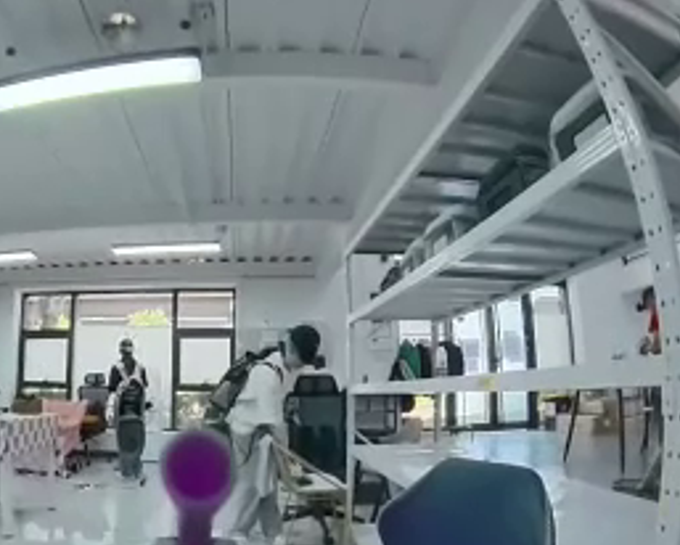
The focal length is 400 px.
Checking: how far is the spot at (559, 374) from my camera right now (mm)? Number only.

909

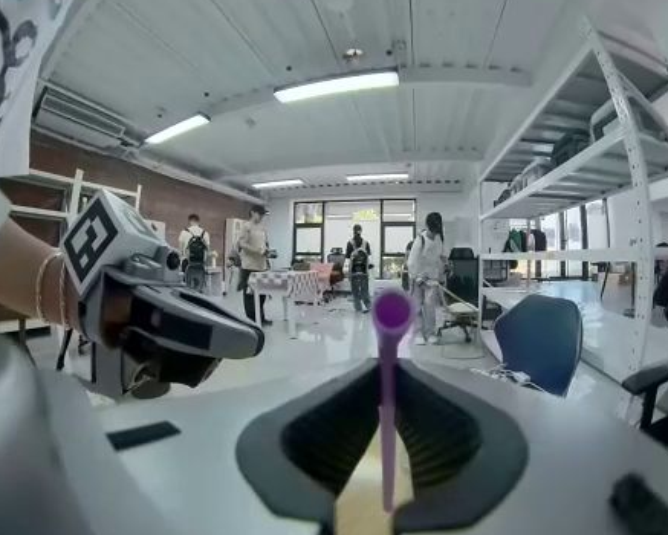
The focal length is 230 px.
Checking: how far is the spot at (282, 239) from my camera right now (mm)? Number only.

5100

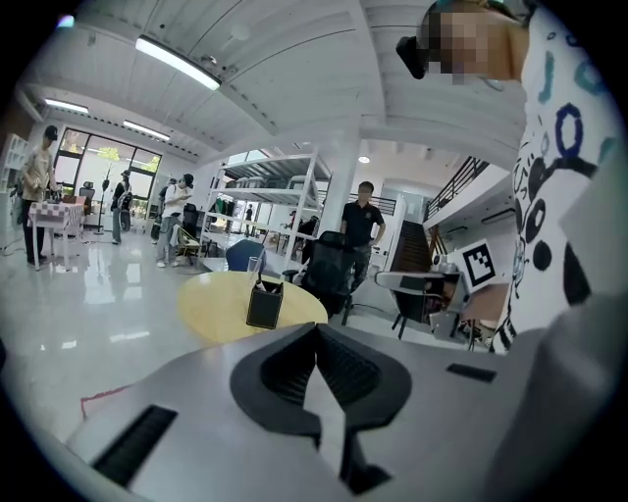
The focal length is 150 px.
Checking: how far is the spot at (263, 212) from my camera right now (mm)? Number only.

7968

